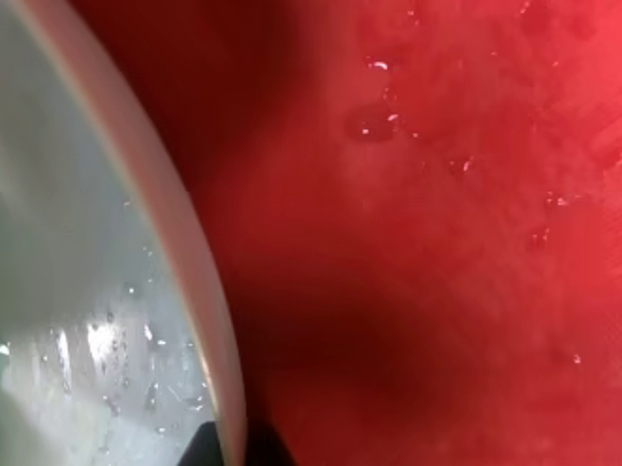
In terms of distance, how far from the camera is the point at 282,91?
7.5 centimetres

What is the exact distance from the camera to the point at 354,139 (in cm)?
7.5

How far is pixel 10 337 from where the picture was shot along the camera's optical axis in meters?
0.096

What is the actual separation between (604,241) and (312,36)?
0.040 meters

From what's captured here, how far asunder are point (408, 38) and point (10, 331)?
76mm

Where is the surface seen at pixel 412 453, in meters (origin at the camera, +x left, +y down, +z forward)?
(-0.014, 0.031, 0.089)

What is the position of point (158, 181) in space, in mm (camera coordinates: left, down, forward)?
(21, -7, 82)

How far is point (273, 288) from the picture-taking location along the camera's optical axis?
0.086 meters

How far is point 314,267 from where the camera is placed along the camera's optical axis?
3.26 inches

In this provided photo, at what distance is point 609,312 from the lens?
0.239ft

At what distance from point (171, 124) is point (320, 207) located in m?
0.023

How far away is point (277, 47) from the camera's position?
74mm

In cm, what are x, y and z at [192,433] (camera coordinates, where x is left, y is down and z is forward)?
(1.8, 3.0, 9.1)

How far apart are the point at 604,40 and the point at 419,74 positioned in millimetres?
18

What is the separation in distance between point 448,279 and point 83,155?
0.168 feet

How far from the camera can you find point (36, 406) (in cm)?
9.9

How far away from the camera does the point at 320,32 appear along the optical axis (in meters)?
0.071

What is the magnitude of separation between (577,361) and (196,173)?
0.053 m
